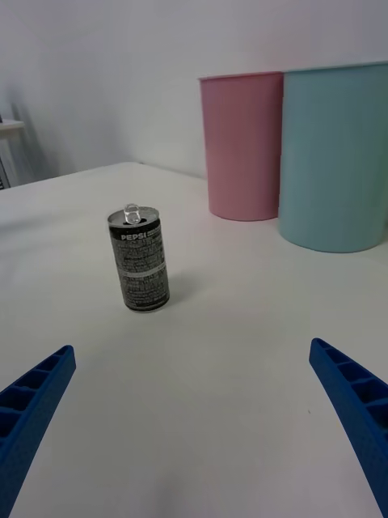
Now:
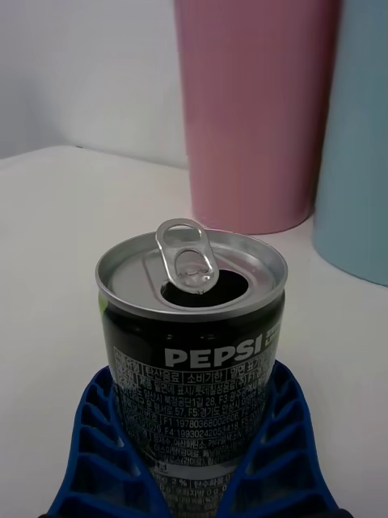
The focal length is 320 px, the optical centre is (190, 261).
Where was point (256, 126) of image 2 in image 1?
[239, 153]
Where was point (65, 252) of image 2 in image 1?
hidden
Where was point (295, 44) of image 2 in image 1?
[259, 110]
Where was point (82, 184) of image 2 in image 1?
[139, 188]
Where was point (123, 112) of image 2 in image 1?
[173, 140]
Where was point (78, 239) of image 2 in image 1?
hidden
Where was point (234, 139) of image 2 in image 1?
[227, 160]
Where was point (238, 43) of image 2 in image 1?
[228, 108]
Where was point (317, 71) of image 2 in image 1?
[275, 123]
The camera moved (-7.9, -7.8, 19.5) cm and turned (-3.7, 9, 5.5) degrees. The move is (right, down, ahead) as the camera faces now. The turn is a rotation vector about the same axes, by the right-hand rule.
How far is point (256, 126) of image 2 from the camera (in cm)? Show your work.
Same point in image 1: (239, 153)
Lens distortion: small
Corrected for the turn = (239, 153) rotated by (3.7, -9, -5.5) degrees = (177, 129)
Disparity in x = 177 - 256 = -79 px
Pixels from centre = 177 - 190 = -13 px
Depth = (focal length * move right - pixels from centre * move ahead) / disparity = (320 * (-7.9) - (-13) * 19.5) / (-79) = (-2528 - (-253.5)) / (-79) = -2274.5 / (-79) = 28.8 cm
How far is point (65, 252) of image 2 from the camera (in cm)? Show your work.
Same point in image 1: hidden, so can't triangulate
Depth by eye ~ 34.9 cm
